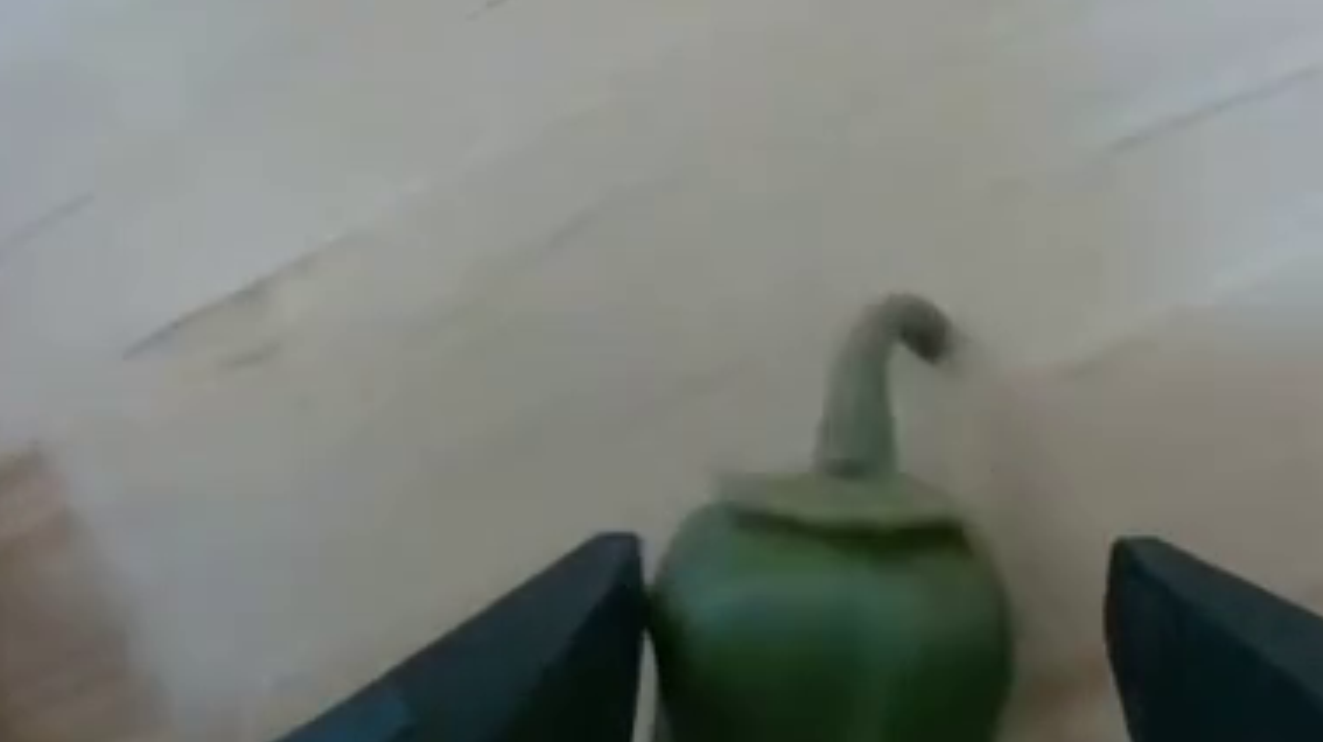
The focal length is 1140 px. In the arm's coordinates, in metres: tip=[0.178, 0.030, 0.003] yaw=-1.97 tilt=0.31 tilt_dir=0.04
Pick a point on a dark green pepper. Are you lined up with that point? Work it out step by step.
Dark green pepper: pixel (824, 708)
Spot straight below the gripper: (881, 582)
Gap right in the image ≈ -0.004 m
Gap up in the image ≈ -0.009 m
Image right, in the arm's axes = (cos(yaw), sin(yaw)) = (cos(-1.97), sin(-1.97)) = (-0.389, -0.921)
Image up, in the arm's axes = (-sin(yaw), cos(yaw)) = (0.921, -0.389)
Move = gap right · image right + gap up · image up = -0.004 · (-0.389, -0.921) + (-0.009) · (0.921, -0.389) = (-0.007, 0.007) m
New position = tip + move = (0.178, 0.030) + (-0.007, 0.007) = (0.171, 0.037) m
Length of the move = √((-0.007)² + 0.007²) = 0.010 m
Lined up (within 0.02 m)? 0.010 < 0.02, so yes
